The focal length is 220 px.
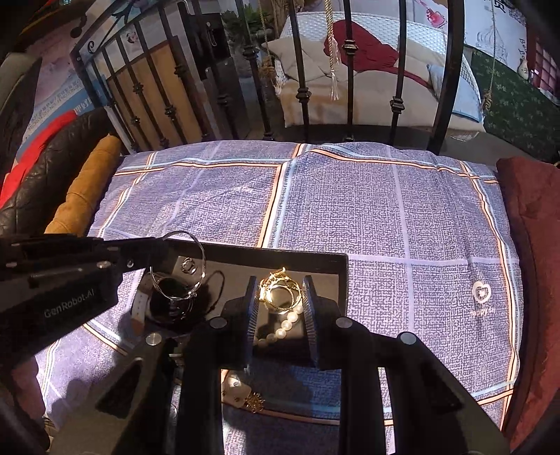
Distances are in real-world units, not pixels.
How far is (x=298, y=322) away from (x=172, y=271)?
159 mm

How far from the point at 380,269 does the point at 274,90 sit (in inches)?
40.38

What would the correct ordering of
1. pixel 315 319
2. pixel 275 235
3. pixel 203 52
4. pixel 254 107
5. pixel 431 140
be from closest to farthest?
pixel 315 319, pixel 275 235, pixel 431 140, pixel 203 52, pixel 254 107

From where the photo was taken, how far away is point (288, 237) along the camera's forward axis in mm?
242

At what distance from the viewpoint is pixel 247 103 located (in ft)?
4.573

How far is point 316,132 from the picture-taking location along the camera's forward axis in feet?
3.302

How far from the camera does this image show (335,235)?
23.3 centimetres

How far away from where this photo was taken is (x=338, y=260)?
183 mm

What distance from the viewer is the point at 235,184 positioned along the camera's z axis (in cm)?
30.4

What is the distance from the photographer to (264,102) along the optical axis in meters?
0.500

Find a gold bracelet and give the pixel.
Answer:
(280, 291)

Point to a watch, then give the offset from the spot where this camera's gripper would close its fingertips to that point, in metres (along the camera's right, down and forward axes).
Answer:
(168, 305), offset (-0.115, 0.045, 0.061)

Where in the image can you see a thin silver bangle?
(182,277)

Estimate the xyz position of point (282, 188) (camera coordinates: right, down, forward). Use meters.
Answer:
(0.004, -0.051, 0.285)

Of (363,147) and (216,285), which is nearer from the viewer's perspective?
(216,285)

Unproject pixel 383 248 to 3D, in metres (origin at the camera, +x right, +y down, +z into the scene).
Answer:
(0.113, 0.024, 0.213)

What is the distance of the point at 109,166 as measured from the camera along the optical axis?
38.5 centimetres

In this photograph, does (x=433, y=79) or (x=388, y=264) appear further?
(x=433, y=79)

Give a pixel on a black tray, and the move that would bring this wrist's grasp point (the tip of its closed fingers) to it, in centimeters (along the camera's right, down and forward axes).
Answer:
(336, 261), offset (5.0, -0.6, 5.5)

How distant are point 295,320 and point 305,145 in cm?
28.3

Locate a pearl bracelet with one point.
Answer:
[289,320]

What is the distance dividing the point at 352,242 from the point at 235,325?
0.176m
